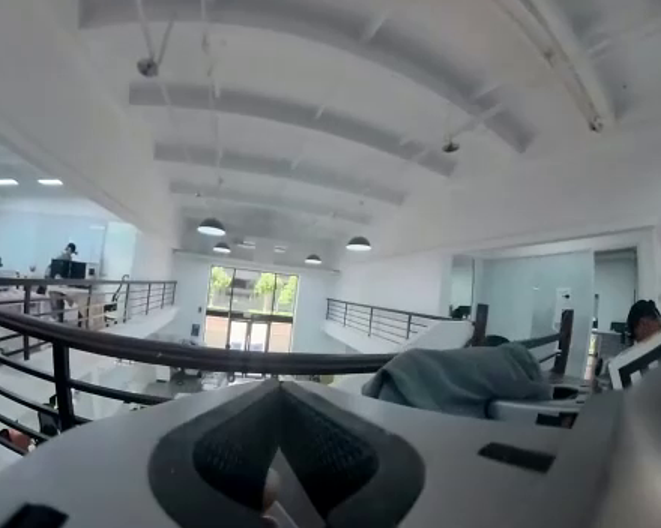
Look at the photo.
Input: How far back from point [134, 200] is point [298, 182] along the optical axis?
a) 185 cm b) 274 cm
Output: a)
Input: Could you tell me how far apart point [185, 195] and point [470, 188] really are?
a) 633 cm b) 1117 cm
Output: a)
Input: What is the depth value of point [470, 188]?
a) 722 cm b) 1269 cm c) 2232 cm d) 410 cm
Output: d)
